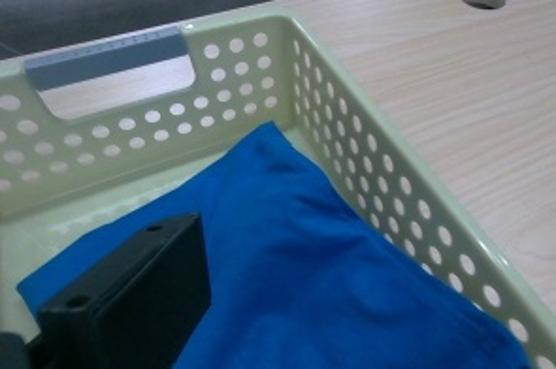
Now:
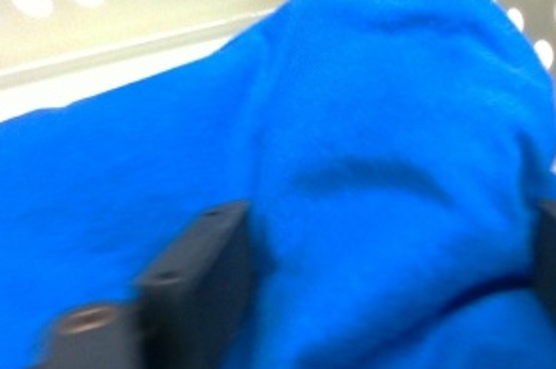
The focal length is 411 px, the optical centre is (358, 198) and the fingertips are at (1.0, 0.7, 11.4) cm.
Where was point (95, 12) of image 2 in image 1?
[115, 158]
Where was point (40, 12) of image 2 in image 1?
[89, 162]
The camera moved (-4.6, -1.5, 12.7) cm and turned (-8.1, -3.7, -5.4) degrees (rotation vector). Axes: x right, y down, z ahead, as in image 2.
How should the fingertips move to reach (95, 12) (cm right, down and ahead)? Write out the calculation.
In image 1: (115, 158)
Lens distortion: small
With the camera's turn undone = (115, 158) rotated by (8.1, 3.7, 5.4) degrees = (151, 79)
Parallax in y = 79 - 12 = 67 px
Pixels from centre = 79 - 198 = -119 px
Depth = (focal length * move down - pixels from centre * move ahead) / parallax = (411 * (-1.5) - (-119) * 12.7) / 67 = (-616.5 - (-1511.3)) / 67 = 894.8 / 67 = 13.4 cm
Right of the camera = (x - centre x) * depth / focal length = (95 - 358) * 13.4 / 411 = -8.6 cm
Down from the camera = (y - centre y) * depth / focal length = (12 - 198) * 13.4 / 411 = -6.1 cm
From the fingertips = (right, down, depth) - fingertips = (-8.6, -6.1, 13.4) - (1.0, 0.7, 11.4) = (-9.6, -6.8, 2.0) cm
Would closing now pinch that exact spot? no
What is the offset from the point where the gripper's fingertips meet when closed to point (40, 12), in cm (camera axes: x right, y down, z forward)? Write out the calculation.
In image 1: (89, 162)
Lens distortion: small
With the camera's turn undone = (89, 162) rotated by (8.1, 3.7, 5.4) degrees = (126, 81)
Parallax in x = 126 - 40 = 86 px
Pixels from centre = 126 - 358 = -232 px
Depth = (focal length * move right - pixels from centre * move ahead) / parallax = (411 * (-4.6) - (-232) * 12.7) / 86 = (-1890.6 - (-2946.4)) / 86 = 1055.8 / 86 = 12.3 cm
Right of the camera = (x - centre x) * depth / focal length = (40 - 358) * 12.3 / 411 = -9.5 cm
Down from the camera = (y - centre y) * depth / focal length = (12 - 198) * 12.3 / 411 = -5.6 cm
From the fingertips = (right, down, depth) - fingertips = (-9.5, -5.6, 12.3) - (1.0, 0.7, 11.4) = (-10.5, -6.3, 0.9) cm
Would closing now pinch that exact spot? no
